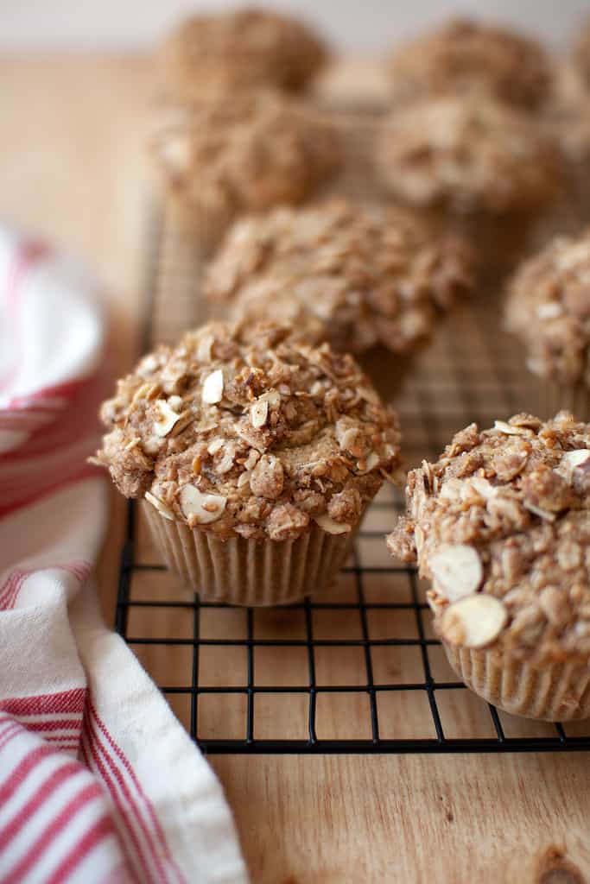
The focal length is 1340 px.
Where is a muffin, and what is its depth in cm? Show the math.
Location: (250, 457)
Edge pixels: (136, 368), (348, 540)
Size in pixels = √((348 − 136)² + (540 − 368)²) = 273 px
True size ≈ 7.3 cm
Distance = focal length × true size / size in pixels = 1340 × 7.3 / 273 = 35.8 cm
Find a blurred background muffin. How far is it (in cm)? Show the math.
Location: (344, 277)
Edge pixels: (212, 263), (472, 290)
Size in pixels = √((472 − 212)² + (290 − 263)²) = 261 px
True size ≈ 8.5 cm
Distance = focal length × true size / size in pixels = 1340 × 8.5 / 261 = 43.6 cm
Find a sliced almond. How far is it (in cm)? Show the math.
Location: (473, 621)
Edge pixels: (440, 631), (506, 610)
Size in pixels = √((506 − 440)² + (631 − 610)²) = 69 px
True size ≈ 1.6 cm
Distance = focal length × true size / size in pixels = 1340 × 1.6 / 69 = 31.1 cm
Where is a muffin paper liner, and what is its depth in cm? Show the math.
Location: (248, 562)
Edge pixels: (161, 553), (336, 571)
Size in pixels = √((336 − 161)² + (571 − 553)²) = 176 px
True size ≈ 4.8 cm
Distance = focal length × true size / size in pixels = 1340 × 4.8 / 176 = 36.5 cm
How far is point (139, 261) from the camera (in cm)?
55.4
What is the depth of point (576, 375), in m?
0.413
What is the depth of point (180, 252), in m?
0.556
